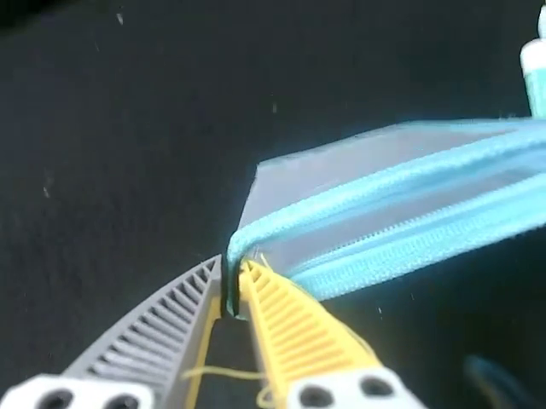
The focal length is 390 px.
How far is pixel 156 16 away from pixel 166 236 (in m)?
0.22

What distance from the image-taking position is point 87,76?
0.39 m

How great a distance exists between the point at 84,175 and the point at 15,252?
0.09 metres

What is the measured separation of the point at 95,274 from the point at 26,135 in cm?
16.4

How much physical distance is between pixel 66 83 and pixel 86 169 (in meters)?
0.10

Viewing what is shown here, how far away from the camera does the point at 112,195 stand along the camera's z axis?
351 millimetres

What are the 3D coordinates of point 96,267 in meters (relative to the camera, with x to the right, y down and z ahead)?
(-0.144, 0.060, 0.335)

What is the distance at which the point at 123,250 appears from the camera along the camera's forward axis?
1.102 feet

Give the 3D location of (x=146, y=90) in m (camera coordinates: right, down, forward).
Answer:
(-0.111, -0.102, 0.369)

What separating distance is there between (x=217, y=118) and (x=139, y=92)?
8.6 cm

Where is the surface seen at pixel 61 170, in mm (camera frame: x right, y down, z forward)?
(-190, -26, 367)

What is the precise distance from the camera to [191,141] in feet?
1.13

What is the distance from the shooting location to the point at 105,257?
1.105 feet

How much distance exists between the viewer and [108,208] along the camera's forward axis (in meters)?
0.35

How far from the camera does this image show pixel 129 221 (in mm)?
341

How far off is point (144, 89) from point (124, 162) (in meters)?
0.07

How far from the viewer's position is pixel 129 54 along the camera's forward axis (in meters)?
0.38

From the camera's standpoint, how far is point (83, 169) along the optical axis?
0.36 metres
